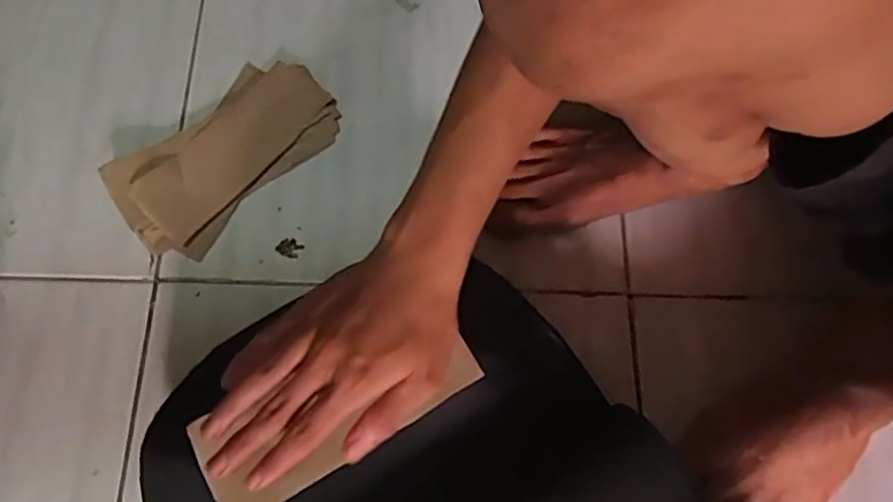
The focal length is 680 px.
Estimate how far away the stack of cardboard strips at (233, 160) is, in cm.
61.8
